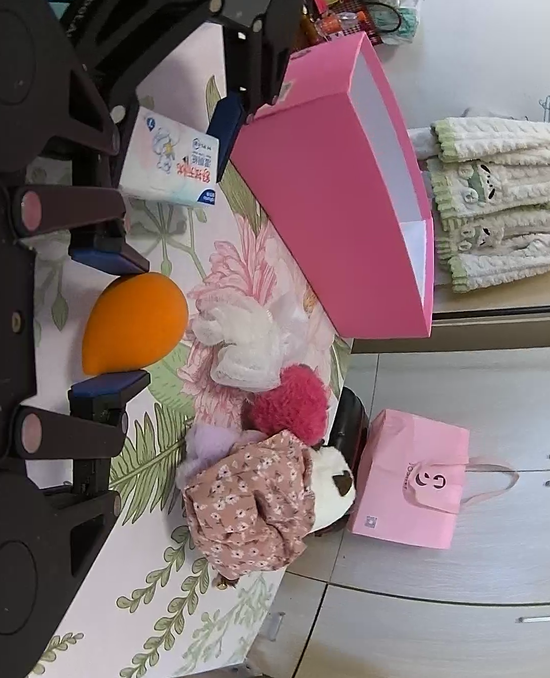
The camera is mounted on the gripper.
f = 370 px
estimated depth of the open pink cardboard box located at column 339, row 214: 11.6 inches
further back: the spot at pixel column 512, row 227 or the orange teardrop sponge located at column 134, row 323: the spot at pixel column 512, row 227
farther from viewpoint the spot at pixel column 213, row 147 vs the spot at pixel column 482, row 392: the spot at pixel column 482, row 392
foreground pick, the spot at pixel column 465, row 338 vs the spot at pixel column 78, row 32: the spot at pixel column 78, row 32
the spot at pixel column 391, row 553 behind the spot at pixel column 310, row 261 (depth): 19.0 inches
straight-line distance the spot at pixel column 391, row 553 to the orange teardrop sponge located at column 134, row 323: 38.3 inches
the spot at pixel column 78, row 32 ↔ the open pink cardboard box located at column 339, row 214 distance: 9.7 inches
